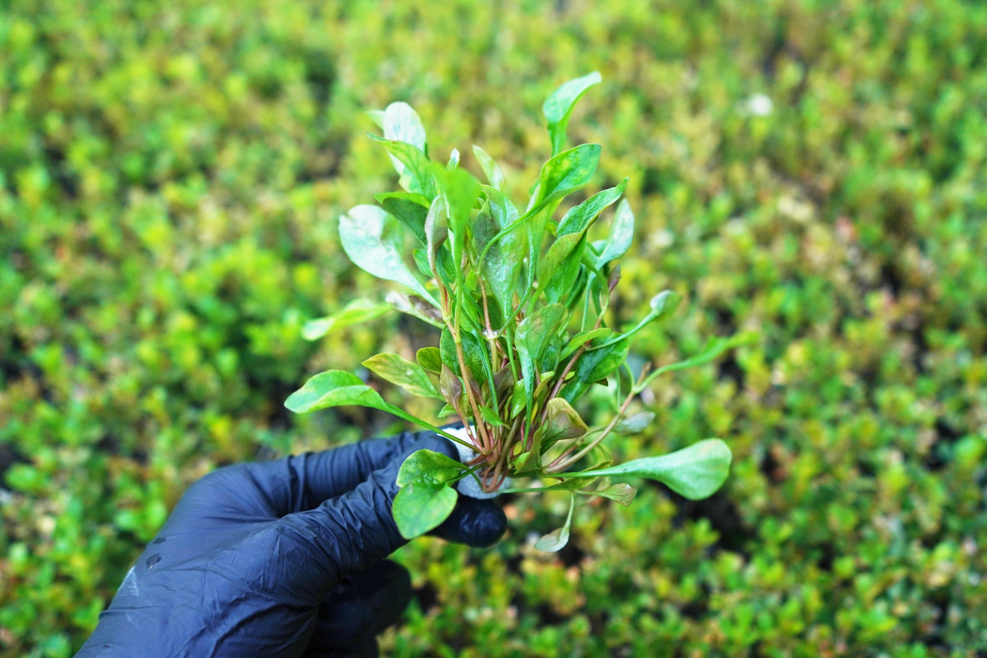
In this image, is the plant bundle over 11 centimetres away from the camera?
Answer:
Yes
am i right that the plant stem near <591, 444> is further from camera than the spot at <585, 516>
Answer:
No
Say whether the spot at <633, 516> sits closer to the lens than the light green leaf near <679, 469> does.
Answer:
No
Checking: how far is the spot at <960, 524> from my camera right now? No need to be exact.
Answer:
32 centimetres
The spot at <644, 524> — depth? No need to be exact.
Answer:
32 centimetres
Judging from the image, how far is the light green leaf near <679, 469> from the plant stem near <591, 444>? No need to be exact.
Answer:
3 centimetres
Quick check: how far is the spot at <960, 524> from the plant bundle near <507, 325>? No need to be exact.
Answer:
23 centimetres
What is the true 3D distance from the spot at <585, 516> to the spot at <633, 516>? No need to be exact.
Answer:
2 centimetres
